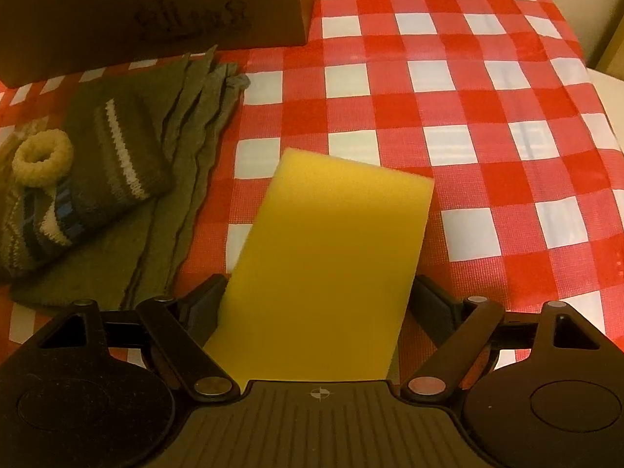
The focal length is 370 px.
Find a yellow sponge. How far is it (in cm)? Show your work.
Location: (316, 297)
Edge pixels: (239, 259), (407, 300)
Apparent size = √((407 − 239)² + (300 − 259)²) = 173 px
True size ≈ 6.1 cm
Distance from the camera = focal length × true size ÷ apparent size = 370 × 6.1 ÷ 173 = 13.0 cm
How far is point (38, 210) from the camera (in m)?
0.169
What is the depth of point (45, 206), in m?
0.171
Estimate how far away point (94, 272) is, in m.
0.166
